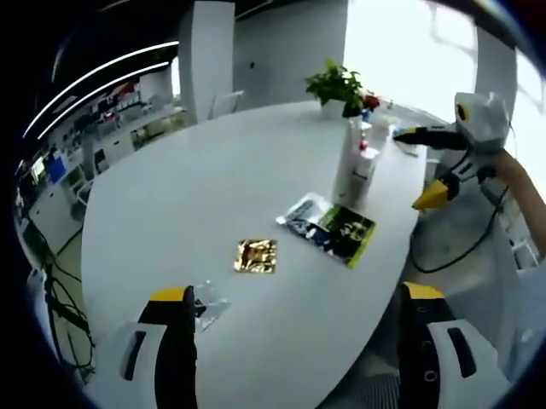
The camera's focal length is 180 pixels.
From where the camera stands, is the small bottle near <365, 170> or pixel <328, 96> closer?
Should be the small bottle near <365, 170>.

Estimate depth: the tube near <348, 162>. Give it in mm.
Roughly 297 mm from the viewpoint.

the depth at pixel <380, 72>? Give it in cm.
Roughly 162.1 cm from the viewpoint.

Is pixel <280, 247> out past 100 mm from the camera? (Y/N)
Y

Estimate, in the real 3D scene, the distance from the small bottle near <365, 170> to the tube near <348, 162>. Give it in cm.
3.7 cm or so.

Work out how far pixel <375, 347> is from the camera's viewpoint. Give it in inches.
6.6 in.

